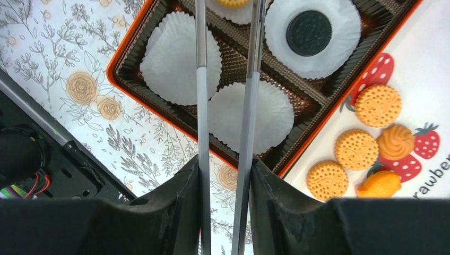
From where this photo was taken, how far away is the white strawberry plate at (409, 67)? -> Maybe 25.6 centimeters.
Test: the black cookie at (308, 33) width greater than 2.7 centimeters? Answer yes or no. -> Yes
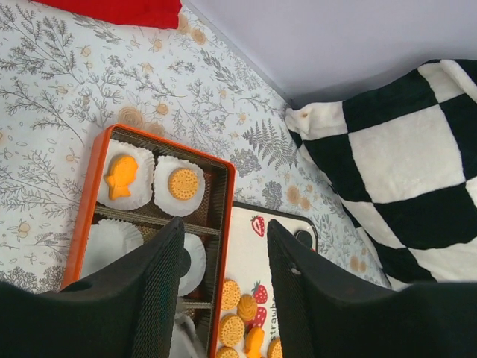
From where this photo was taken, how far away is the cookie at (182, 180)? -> Maybe 48.4 centimeters.
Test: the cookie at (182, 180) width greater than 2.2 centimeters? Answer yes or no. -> Yes
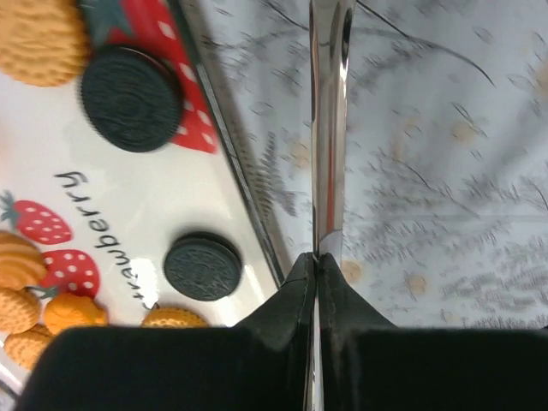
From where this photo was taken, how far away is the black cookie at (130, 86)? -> Maybe 15.5 centimeters.
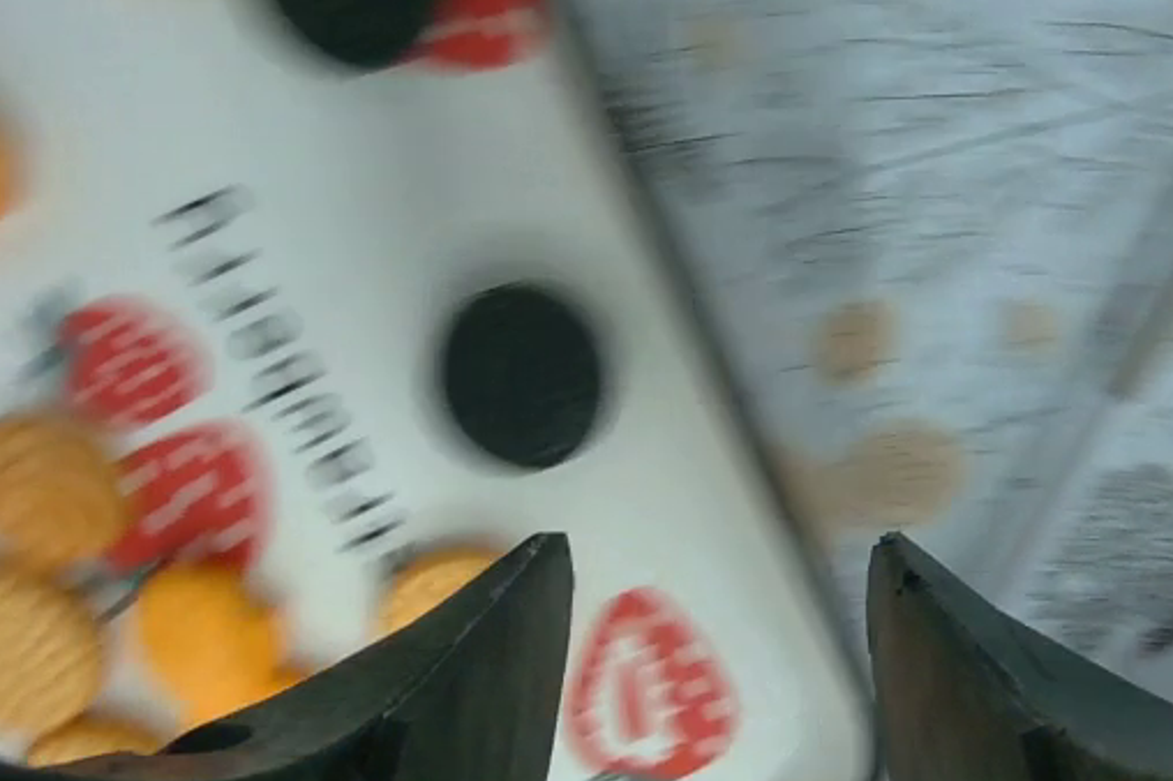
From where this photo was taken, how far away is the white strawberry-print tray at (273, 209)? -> Maybe 23.8 centimeters.
